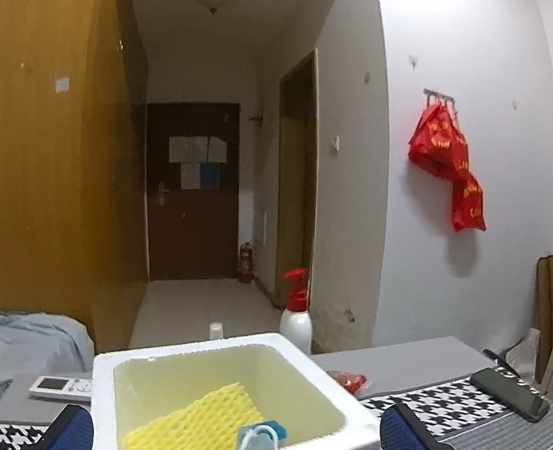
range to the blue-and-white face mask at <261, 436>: 7.9 in
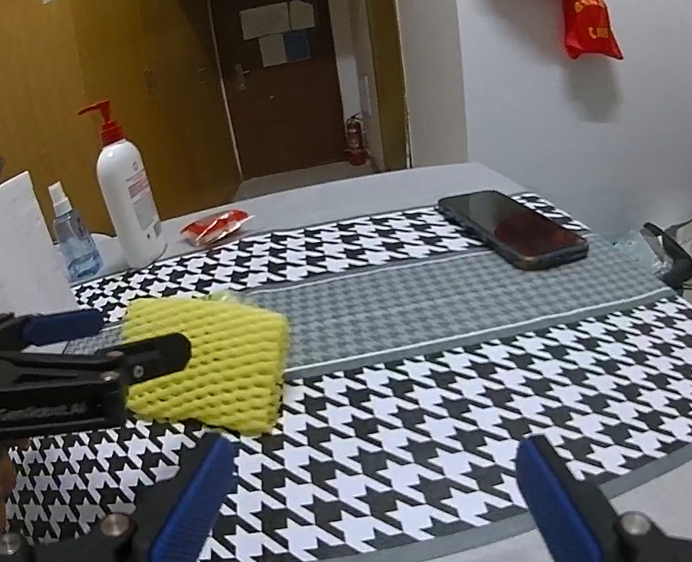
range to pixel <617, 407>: 7.1 in
